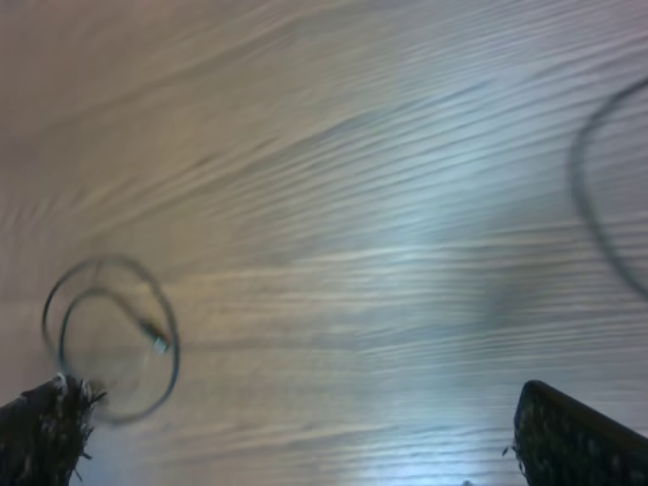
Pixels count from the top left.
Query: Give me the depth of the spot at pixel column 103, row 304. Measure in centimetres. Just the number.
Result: 51.4
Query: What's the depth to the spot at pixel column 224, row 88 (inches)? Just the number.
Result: 17.0
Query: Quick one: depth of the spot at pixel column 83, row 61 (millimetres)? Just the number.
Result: 490
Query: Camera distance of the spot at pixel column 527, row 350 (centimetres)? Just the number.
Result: 36.1
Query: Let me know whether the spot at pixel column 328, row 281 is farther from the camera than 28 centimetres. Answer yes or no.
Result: Yes.
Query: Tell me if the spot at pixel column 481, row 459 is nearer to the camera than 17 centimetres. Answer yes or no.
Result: No.
